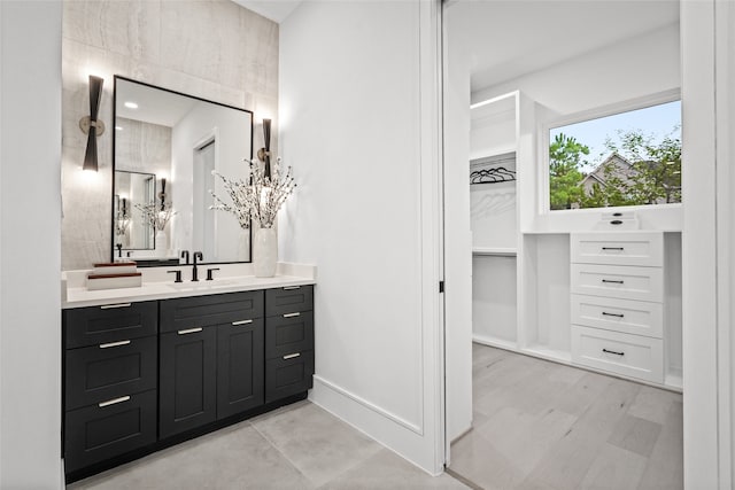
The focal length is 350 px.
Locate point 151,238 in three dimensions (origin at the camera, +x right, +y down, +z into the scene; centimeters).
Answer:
(-142, -5, 231)

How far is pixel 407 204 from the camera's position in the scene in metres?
1.85

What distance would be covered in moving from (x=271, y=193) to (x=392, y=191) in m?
1.10

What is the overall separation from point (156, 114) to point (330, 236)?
140cm

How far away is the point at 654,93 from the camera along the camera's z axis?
279cm

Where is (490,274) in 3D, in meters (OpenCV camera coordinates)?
(1.36, 0.33, 3.89)

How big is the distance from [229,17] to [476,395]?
3306mm

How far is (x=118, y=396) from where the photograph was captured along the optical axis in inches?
66.0

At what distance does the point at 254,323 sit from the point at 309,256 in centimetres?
61

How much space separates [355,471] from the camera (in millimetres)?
1690

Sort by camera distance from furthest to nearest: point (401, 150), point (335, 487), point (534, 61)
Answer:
point (534, 61) > point (401, 150) > point (335, 487)

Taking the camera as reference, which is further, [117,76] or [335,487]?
[117,76]

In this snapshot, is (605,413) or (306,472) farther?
(605,413)

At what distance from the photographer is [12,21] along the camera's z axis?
9.0 inches

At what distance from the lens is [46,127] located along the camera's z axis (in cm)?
26

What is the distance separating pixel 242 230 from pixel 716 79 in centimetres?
258

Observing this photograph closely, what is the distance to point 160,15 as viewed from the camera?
7.57ft

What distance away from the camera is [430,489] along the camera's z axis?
1.57m

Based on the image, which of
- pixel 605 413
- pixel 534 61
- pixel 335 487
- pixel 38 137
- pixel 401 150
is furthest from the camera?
pixel 534 61

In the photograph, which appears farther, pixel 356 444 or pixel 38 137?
pixel 356 444

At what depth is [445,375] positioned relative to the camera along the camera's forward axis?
5.74 ft

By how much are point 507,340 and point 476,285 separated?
26.3 inches

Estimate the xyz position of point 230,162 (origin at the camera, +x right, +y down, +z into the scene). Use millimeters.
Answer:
(-1020, -615, 2623)
